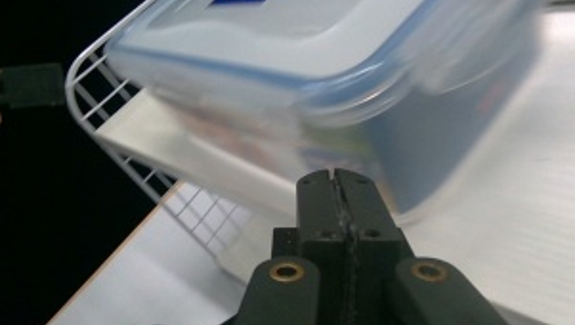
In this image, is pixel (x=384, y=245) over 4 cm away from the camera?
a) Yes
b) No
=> a
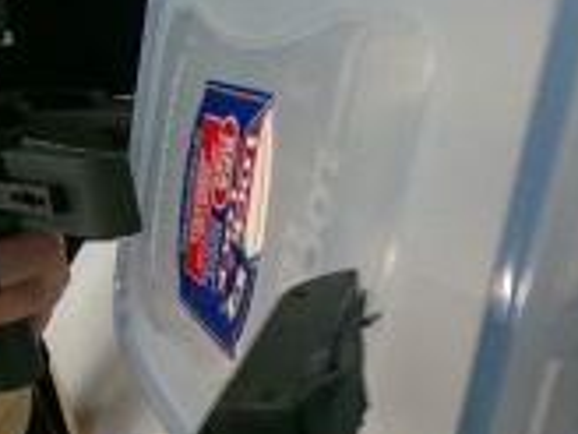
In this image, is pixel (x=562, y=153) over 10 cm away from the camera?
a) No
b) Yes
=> a
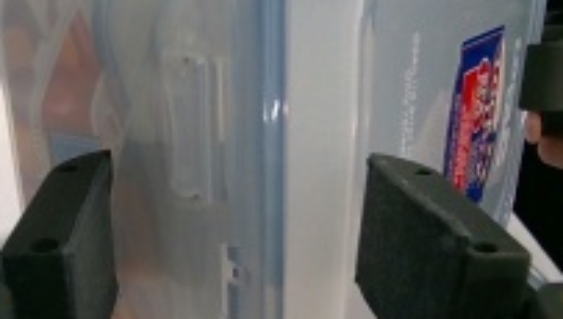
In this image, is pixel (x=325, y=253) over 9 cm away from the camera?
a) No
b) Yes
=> b
